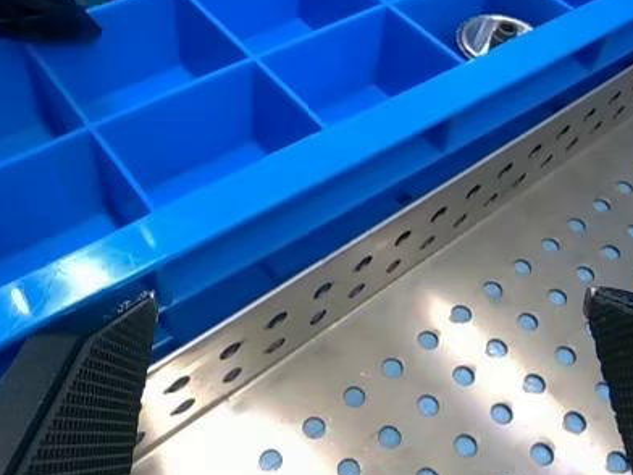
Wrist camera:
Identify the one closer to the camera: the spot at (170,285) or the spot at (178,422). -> spot at (170,285)
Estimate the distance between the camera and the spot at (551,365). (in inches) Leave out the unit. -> 8.1
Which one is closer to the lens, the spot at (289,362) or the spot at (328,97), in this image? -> spot at (289,362)
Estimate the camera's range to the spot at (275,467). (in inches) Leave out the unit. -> 7.1
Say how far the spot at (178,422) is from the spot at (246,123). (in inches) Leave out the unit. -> 4.1
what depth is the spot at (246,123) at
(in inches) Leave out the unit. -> 8.9
